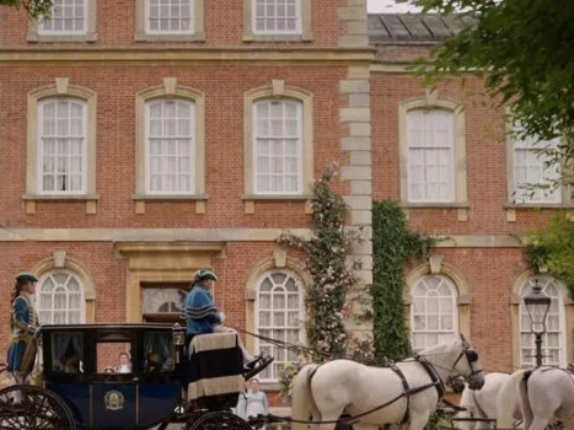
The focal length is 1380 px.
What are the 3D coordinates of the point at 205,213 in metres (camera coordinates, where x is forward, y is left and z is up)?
(25.30, 1.49, 0.03)

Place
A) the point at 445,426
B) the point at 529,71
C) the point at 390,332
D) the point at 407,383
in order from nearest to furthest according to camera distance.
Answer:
the point at 529,71 < the point at 407,383 < the point at 445,426 < the point at 390,332

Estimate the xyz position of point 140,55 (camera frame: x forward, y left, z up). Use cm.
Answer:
(2532, 270, 295)

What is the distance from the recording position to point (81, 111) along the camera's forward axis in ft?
83.0

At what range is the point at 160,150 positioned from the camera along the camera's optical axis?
999 inches

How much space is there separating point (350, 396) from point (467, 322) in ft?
41.9

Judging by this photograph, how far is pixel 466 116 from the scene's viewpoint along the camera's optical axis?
2718cm

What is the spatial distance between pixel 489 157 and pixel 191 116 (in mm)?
5940

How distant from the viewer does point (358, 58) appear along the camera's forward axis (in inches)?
1013

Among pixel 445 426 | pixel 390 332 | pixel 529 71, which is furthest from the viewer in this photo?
pixel 390 332

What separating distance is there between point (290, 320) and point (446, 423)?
3.31 m

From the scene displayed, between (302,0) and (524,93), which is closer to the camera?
(524,93)

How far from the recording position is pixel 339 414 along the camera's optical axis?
46.2 feet

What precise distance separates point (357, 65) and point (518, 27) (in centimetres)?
1625

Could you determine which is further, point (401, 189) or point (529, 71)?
point (401, 189)

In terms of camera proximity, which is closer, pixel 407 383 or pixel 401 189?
pixel 407 383

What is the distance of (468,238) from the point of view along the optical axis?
1054 inches

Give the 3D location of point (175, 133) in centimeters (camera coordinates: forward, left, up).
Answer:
(2543, 207, 151)

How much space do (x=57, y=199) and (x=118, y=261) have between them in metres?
1.60

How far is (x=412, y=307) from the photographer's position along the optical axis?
26.6 meters

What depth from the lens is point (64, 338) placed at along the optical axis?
12985 millimetres

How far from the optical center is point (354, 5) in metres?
25.9

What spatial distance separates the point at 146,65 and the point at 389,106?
4925 mm
